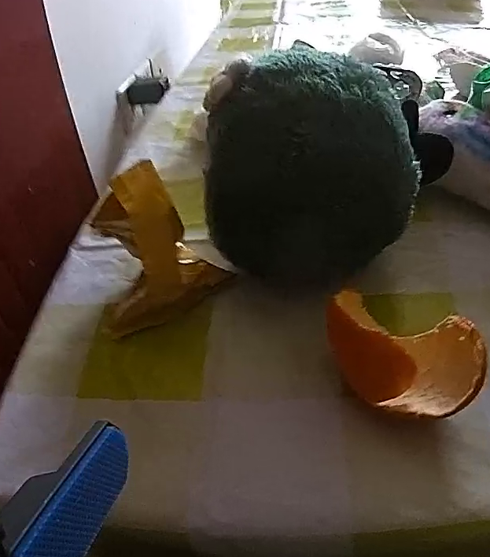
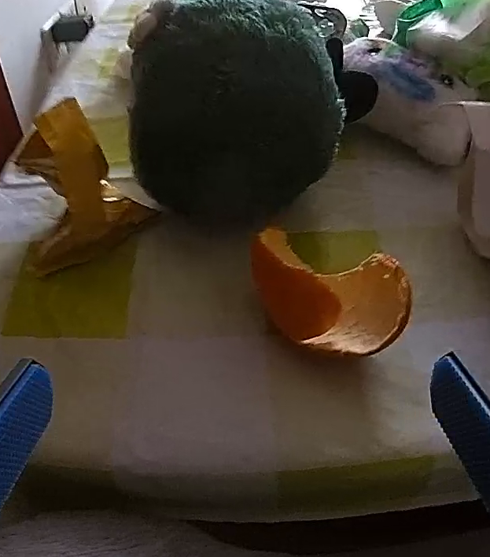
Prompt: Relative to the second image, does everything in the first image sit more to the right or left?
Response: right

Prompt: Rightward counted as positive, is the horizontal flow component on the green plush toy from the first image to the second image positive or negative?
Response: negative

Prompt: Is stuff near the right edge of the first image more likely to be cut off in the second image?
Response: no

